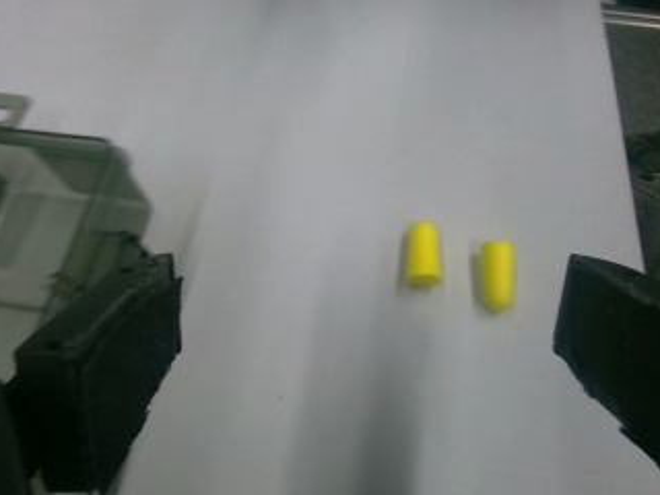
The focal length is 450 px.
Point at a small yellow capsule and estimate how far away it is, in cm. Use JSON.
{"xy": [496, 252], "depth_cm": 16.4}
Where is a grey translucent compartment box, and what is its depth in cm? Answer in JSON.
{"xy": [19, 205], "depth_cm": 18.2}
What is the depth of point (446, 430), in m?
0.153
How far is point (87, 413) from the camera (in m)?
0.062
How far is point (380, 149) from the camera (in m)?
0.197
